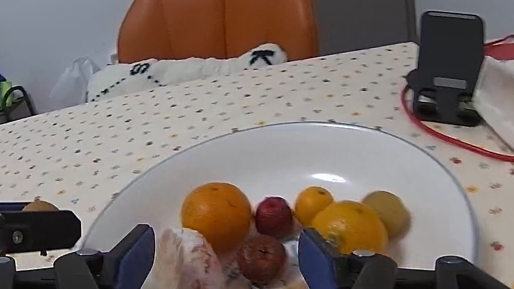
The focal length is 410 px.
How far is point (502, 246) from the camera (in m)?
0.183
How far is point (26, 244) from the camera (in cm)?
15.2
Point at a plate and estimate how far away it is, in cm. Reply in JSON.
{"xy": [403, 159], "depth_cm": 22.5}
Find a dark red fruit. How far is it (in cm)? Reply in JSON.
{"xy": [260, 257], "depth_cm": 19.7}
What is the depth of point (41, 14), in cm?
171.4
